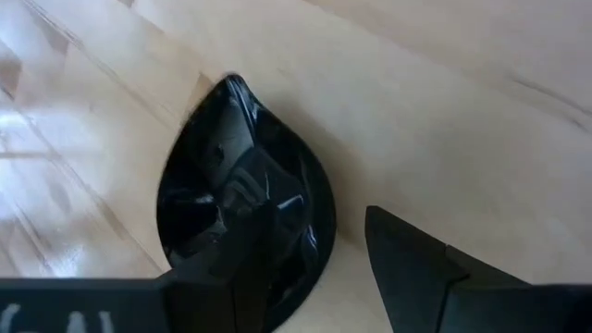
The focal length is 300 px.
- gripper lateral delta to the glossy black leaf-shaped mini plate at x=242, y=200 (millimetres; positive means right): -35
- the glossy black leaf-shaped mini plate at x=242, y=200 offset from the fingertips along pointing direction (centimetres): 2.5
